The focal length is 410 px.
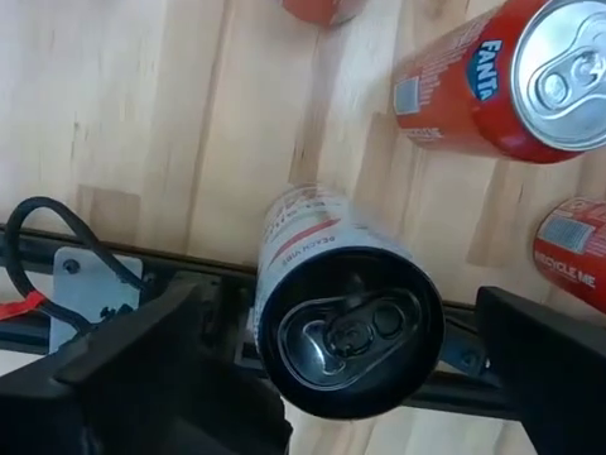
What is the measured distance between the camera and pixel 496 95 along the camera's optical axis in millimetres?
146

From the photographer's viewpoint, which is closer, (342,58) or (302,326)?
(302,326)

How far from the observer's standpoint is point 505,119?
0.147m

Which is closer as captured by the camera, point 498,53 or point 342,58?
point 498,53

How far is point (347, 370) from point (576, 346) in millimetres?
64

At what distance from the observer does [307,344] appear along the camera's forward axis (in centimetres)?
12.1

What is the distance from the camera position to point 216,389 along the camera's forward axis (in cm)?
14.1

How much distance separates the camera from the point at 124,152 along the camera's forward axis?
249 mm

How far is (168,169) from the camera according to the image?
0.834ft

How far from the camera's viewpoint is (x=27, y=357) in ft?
0.898

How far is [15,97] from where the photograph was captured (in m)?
0.238

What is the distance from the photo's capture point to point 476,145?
0.174 metres

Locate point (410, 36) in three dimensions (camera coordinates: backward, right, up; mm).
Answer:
(-247, 65, 116)

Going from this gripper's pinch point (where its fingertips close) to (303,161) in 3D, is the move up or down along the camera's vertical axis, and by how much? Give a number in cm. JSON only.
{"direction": "up", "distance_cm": 6.2}

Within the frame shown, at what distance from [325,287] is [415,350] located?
3.2 centimetres

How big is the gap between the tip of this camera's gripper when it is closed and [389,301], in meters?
0.017

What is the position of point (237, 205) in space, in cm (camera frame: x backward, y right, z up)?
(-26.2, -4.2, 1.4)

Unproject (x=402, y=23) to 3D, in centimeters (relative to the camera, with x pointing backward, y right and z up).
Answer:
(-24.5, 5.9, 12.2)

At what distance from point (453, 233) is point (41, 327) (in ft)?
0.897

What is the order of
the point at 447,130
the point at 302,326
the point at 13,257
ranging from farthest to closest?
the point at 13,257
the point at 447,130
the point at 302,326

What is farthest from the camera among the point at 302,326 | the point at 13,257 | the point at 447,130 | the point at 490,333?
the point at 13,257

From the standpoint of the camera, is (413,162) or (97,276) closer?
(97,276)

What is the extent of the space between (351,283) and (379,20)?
7.46 inches

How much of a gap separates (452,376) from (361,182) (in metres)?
0.149

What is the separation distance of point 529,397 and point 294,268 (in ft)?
0.205

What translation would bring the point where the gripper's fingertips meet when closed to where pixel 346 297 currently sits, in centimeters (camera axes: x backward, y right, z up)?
(-0.9, 0.2, 0.0)

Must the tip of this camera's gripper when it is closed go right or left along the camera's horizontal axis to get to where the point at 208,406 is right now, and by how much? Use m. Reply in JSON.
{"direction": "left", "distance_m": 0.042}
